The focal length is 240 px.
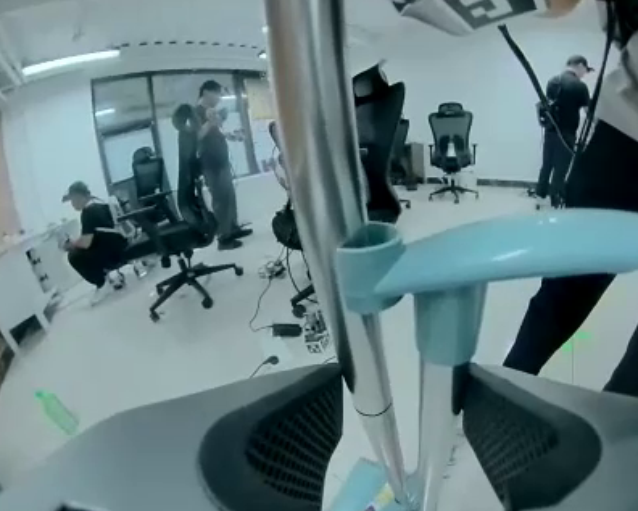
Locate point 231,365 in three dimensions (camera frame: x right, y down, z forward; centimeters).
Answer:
(-38.1, 44.7, 99.8)

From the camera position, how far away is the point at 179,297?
5.565 ft

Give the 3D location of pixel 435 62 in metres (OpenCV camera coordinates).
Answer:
(1.663, -3.203, 2.978)

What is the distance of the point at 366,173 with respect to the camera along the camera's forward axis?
1054 millimetres

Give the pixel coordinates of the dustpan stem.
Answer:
[445, 392]

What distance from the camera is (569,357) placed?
1.757ft

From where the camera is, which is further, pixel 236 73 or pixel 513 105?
pixel 236 73

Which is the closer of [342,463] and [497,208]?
[342,463]

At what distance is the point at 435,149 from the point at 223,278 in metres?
2.56

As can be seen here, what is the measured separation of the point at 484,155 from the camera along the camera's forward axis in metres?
3.00

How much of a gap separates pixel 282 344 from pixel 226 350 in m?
0.28

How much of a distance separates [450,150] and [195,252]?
3.01 m

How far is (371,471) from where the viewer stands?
49.8 centimetres

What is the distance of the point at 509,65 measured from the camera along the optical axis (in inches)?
88.67

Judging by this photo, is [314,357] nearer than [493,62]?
Yes

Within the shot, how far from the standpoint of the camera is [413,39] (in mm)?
3065

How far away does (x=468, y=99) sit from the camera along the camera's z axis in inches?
112.67

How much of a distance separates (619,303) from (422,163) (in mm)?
3413
